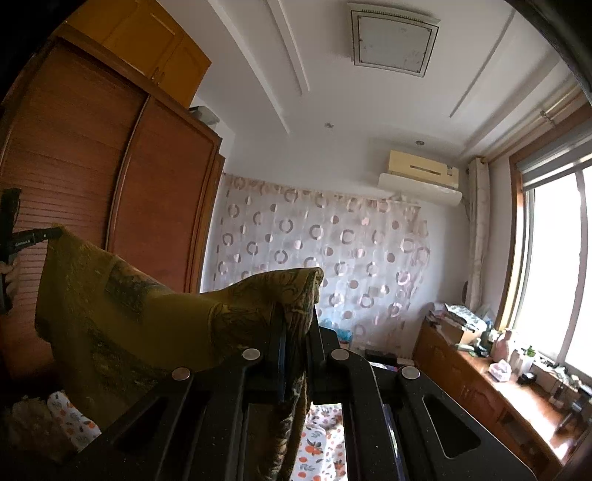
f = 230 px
Prompt: Tell me how far it is between point 412,78 and point 191,195. Answer in metres.
Response: 1.7 m

Prompt: Estimate depth: point 410,99. Answer in metres.
Response: 1.3 m

Prompt: Does the gap between the lens and point 225,276 exceed 3 m? Write 1 for yes and 0 for no.
Response: 0

Prompt: How far is it from point 355,206 over to point 225,276 (metres)?
Response: 1.5 m

Prompt: Give an estimate of the distance between point 403,271 and point 279,66. Answer in metres.
Response: 2.1 m

